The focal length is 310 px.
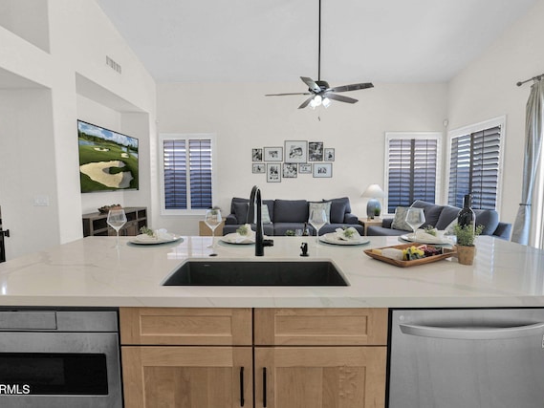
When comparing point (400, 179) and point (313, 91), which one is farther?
point (400, 179)

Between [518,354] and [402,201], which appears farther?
[402,201]

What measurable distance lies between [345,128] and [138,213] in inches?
155

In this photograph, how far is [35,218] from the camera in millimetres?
2997

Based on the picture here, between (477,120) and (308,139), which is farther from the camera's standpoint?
(308,139)

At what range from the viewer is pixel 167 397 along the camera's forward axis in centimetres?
99

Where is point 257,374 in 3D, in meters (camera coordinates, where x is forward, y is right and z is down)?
(0.99, -0.05, 0.54)

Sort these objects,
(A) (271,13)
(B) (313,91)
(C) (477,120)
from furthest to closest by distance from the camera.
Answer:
(C) (477,120), (A) (271,13), (B) (313,91)

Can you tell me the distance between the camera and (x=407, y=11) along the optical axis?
360cm

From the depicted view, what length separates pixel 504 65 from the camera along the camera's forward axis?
4.07 m

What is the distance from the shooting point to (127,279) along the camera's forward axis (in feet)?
3.59

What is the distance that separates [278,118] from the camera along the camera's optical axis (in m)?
5.68

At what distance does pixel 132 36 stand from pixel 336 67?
3030 millimetres

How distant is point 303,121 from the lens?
5.69 metres

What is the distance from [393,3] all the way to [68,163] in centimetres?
391

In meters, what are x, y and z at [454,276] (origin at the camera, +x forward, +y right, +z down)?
(1.14, 0.66, 0.26)

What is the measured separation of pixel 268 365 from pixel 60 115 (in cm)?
324

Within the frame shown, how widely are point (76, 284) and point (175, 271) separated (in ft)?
1.11

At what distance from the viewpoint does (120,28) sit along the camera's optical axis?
392cm

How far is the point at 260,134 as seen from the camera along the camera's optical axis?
18.7 feet

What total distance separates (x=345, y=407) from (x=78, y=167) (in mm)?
3497

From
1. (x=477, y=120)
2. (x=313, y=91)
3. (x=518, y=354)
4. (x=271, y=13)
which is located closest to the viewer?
(x=518, y=354)

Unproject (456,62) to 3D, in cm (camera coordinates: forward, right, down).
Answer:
(485, 286, -220)
